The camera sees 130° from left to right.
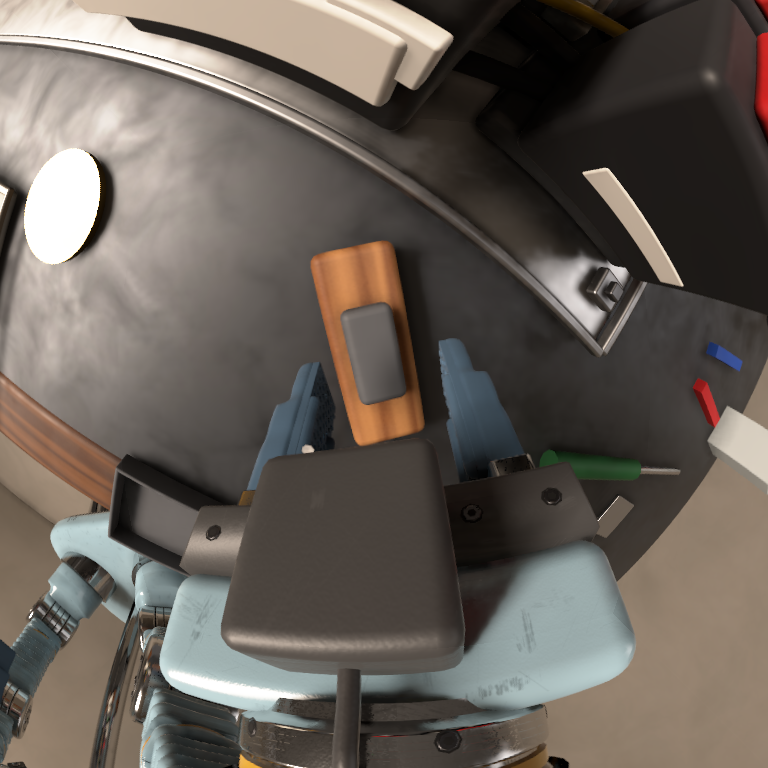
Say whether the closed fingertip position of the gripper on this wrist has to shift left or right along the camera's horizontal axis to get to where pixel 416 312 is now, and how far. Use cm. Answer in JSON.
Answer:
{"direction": "right", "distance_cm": 2.2}

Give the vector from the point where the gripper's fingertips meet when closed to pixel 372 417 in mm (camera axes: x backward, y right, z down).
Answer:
(-62, -8, 26)

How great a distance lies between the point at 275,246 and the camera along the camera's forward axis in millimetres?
191

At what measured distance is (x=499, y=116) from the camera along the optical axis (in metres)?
0.137

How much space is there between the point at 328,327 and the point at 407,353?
5.1 cm

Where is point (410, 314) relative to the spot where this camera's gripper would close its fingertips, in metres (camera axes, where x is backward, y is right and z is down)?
(-0.064, 0.018, -0.042)

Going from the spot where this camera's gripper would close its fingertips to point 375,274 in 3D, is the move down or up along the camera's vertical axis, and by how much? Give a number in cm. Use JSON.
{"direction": "up", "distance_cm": 5.9}

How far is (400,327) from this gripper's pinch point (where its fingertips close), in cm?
5.4

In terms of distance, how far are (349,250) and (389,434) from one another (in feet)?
0.398

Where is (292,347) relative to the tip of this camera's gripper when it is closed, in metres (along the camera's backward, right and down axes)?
(-0.059, -0.060, -0.020)

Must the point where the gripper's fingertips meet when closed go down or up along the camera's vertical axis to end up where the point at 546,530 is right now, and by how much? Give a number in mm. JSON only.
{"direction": "down", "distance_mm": 33}

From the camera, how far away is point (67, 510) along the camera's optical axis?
0.997 m

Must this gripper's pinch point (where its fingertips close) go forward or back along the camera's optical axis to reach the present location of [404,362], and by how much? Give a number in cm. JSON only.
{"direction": "forward", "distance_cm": 5.2}

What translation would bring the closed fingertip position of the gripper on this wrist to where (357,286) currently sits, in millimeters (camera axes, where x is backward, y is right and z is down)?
(-30, -15, -52)

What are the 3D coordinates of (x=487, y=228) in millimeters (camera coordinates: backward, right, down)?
(-188, 64, -96)

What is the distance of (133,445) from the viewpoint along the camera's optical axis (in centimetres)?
22.1

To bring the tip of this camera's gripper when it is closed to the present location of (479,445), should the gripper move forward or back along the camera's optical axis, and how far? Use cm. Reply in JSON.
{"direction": "back", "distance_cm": 6.5}

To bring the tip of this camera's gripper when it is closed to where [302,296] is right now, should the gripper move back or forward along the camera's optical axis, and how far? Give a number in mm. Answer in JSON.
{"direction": "forward", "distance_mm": 48}

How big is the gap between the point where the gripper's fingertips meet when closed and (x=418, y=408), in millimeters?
73

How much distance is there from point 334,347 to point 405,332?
0.144 feet
